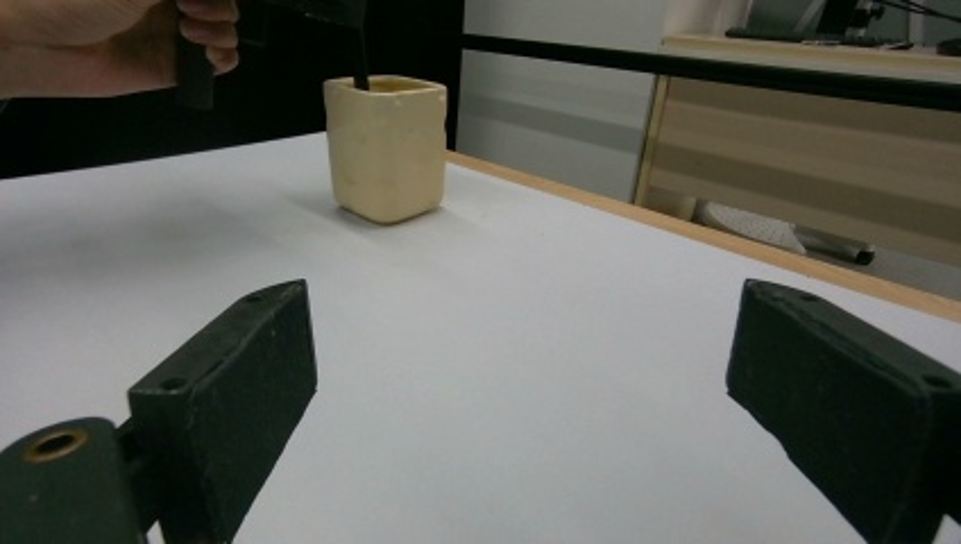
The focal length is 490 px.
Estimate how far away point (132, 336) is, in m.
0.27
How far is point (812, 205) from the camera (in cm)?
127.2
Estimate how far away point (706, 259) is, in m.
0.40
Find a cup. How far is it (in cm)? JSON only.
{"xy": [386, 119], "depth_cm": 37.5}
